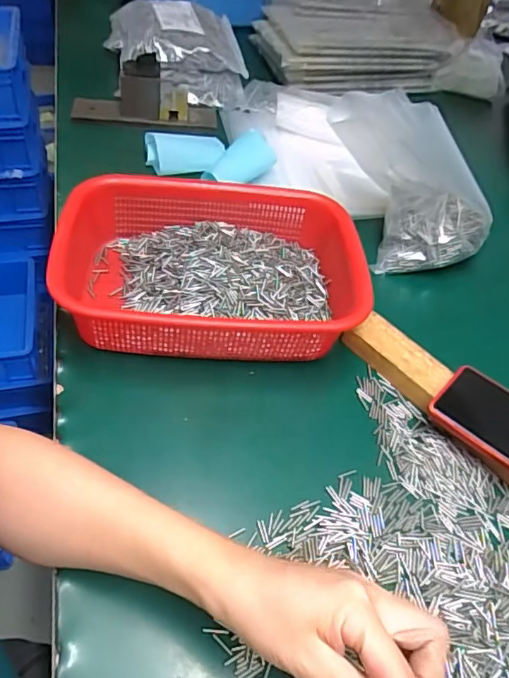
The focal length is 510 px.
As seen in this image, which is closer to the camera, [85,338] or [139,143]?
[85,338]

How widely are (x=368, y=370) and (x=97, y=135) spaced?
52.7 cm

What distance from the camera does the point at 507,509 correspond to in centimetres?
42.6

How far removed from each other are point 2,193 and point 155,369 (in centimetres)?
79.9

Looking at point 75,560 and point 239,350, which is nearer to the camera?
point 75,560

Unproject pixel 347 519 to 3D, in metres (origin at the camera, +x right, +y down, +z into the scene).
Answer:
(0.070, 0.143, 0.396)

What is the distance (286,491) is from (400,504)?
0.093 meters

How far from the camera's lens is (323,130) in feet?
2.494

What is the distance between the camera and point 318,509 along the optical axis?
0.398 meters

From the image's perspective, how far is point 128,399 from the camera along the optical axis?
44.2 centimetres

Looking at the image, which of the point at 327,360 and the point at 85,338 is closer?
the point at 85,338

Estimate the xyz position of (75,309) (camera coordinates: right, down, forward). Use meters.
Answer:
(-0.149, -0.022, 0.405)

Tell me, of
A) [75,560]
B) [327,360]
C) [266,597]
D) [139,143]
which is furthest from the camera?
[139,143]

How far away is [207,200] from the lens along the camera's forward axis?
1.838 ft

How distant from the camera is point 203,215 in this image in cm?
57.3

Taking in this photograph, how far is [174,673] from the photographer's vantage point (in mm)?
308

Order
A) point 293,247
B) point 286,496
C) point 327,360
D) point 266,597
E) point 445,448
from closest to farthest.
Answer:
1. point 266,597
2. point 286,496
3. point 445,448
4. point 327,360
5. point 293,247

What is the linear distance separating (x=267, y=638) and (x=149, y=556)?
81 mm

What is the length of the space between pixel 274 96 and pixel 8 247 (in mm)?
710

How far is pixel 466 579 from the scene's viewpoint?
14.86 inches

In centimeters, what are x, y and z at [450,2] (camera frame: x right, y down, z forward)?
(33.3, -58.2, 97.3)

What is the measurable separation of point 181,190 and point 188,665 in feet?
1.447

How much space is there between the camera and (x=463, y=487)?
0.432 m
